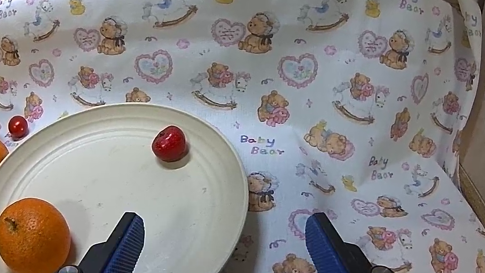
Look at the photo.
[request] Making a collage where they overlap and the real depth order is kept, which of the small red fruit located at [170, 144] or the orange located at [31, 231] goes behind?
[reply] the small red fruit
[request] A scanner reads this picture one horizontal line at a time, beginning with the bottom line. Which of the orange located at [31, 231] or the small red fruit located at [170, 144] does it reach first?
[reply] the orange
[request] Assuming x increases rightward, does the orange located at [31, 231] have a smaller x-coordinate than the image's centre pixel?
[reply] yes
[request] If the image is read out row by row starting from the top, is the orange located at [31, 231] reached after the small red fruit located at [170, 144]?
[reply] yes
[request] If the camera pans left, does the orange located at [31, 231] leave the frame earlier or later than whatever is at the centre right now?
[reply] later
